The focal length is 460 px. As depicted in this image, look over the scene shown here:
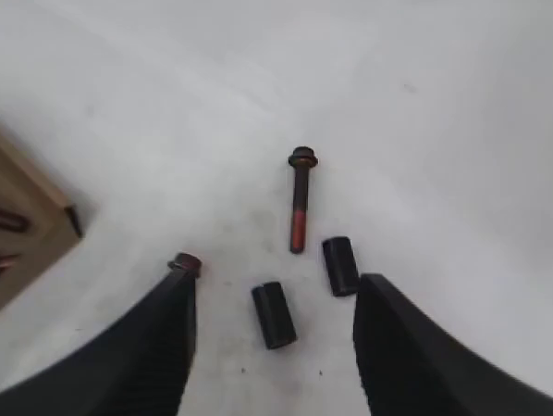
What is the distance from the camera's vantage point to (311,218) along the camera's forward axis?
1.000 ft

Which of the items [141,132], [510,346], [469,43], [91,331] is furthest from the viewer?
[469,43]

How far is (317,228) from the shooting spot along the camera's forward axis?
0.990 feet

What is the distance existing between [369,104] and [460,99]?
0.260 ft

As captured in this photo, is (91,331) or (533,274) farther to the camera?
(533,274)

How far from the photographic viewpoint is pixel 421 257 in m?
0.30

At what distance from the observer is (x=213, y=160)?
313mm

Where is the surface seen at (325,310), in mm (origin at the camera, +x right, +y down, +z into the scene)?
(30, 61, 278)

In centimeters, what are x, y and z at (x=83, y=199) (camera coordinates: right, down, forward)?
(-12.0, -0.5, 28.6)

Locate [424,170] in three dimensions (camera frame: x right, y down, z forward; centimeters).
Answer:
(10.9, -2.8, 33.5)

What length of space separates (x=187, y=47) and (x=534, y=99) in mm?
290

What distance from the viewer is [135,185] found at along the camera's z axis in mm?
295

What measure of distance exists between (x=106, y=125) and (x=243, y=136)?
0.09m

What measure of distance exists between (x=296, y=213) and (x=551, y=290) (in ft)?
0.57

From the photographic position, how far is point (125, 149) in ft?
1.00

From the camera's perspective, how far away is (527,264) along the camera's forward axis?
0.31 m

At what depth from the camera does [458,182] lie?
33.4 cm

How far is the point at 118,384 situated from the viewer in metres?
0.07

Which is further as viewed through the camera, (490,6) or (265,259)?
(490,6)

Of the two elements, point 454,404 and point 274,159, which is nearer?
point 454,404

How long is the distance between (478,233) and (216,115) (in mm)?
201

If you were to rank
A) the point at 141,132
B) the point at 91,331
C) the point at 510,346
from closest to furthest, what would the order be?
the point at 91,331, the point at 510,346, the point at 141,132

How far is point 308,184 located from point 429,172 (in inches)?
3.71
